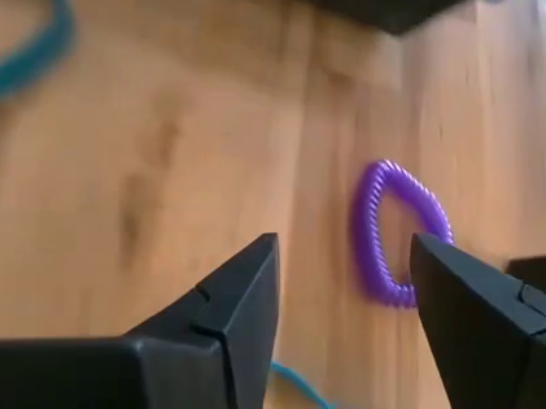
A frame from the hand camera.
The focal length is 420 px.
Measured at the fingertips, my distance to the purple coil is 2.5 inches.
